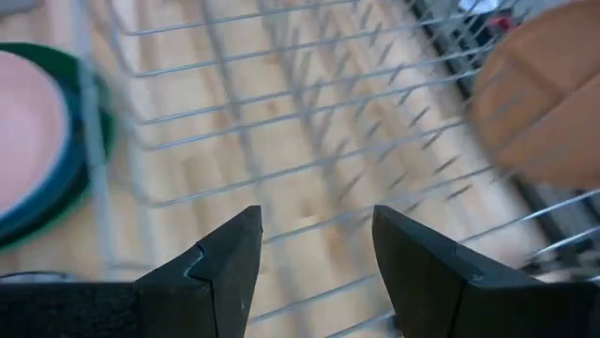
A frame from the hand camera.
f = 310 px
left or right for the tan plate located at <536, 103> Right
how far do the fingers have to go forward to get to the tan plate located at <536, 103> 21.5 cm
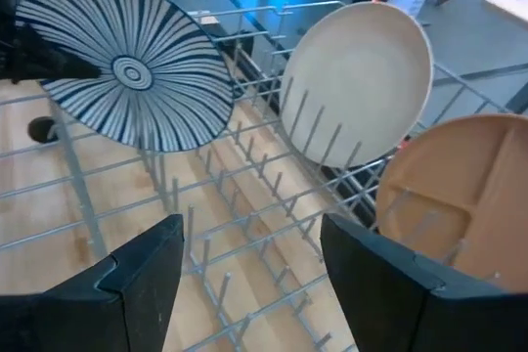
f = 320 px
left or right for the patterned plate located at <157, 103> Left
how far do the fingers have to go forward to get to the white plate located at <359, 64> 31.3 cm
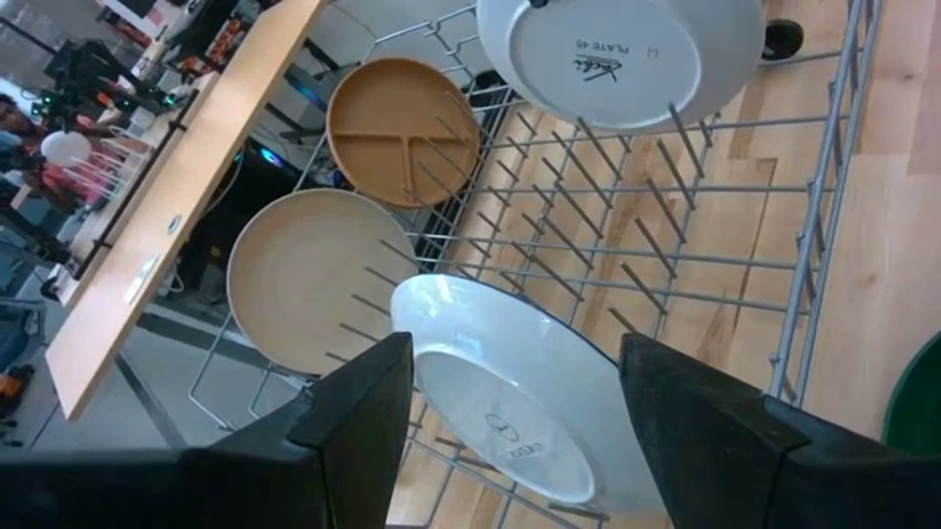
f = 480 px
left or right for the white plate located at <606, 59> Right
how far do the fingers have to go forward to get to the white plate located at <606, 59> 26.3 cm
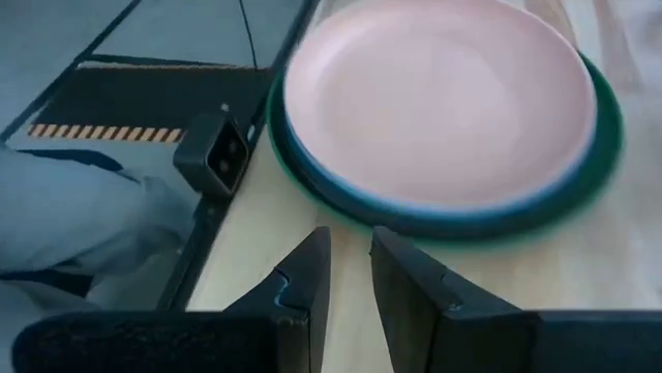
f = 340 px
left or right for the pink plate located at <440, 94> Right
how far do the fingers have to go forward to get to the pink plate 15.6 cm
